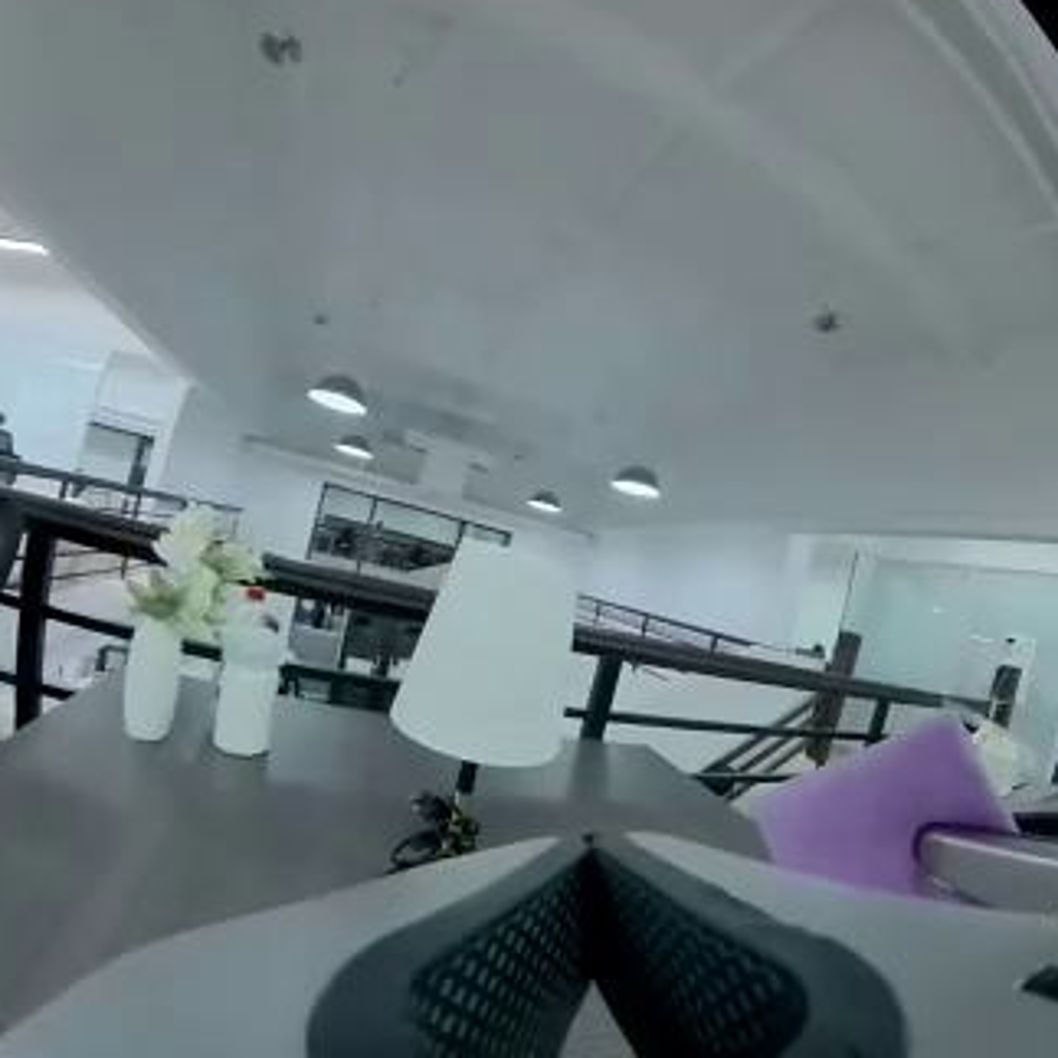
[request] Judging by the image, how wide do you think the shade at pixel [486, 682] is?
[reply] About 12.9 centimeters.
